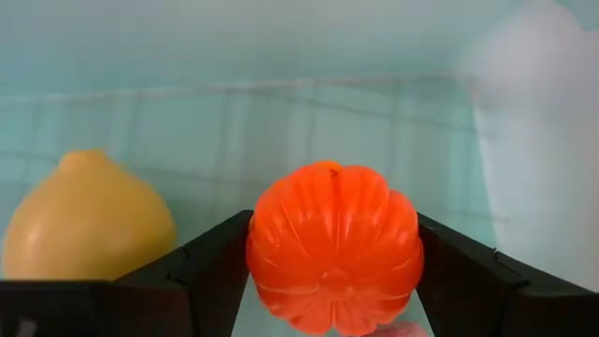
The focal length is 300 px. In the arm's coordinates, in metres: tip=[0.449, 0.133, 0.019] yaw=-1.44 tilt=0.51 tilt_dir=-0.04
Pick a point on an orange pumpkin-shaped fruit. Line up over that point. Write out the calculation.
Orange pumpkin-shaped fruit: at (335, 257)
Spot straight below the gripper: (330, 224)
Gap right in the picture: about -0.005 m
Gap up in the picture: about -0.007 m
Picture right, in the arm's axes = (cos(yaw), sin(yaw)) = (cos(-1.44), sin(-1.44)) = (0.130, -0.991)
Picture up, in the arm's axes = (-sin(yaw), cos(yaw)) = (0.991, 0.130)
Move = gap right * picture right + gap up * picture up = -0.005 * (0.130, -0.991) + (-0.007) * (0.991, 0.130) = (-0.008, 0.004) m
Goal = tip + move = (0.449, 0.133) + (-0.008, 0.004) = (0.441, 0.137) m
Distance to move = sqrt((-0.008)^2 + 0.004^2) = 0.009 m
Lined up already (within 0.02 m)? 0.009 < 0.02, so yes
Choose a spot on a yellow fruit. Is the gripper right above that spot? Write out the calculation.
Yellow fruit: at (90, 229)
Spot straight below the gripper: (330, 224)
Gap right in the picture: about -0.071 m
Gap up in the picture: about -0.001 m
Picture right, in the arm's axes = (cos(yaw), sin(yaw)) = (cos(-1.44), sin(-1.44)) = (0.130, -0.991)
Picture up, in the arm's axes = (-sin(yaw), cos(yaw)) = (0.991, 0.130)
Move = gap right * picture right + gap up * picture up = -0.071 * (0.130, -0.991) + (-0.001) * (0.991, 0.130) = (-0.010, 0.070) m
Goal = tip + move = (0.449, 0.133) + (-0.010, 0.070) = (0.439, 0.203) m
Distance to move = sqrt((-0.010)^2 + 0.070^2) = 0.071 m
Lined up (within 0.02 m)? 0.071 >= 0.02, so no
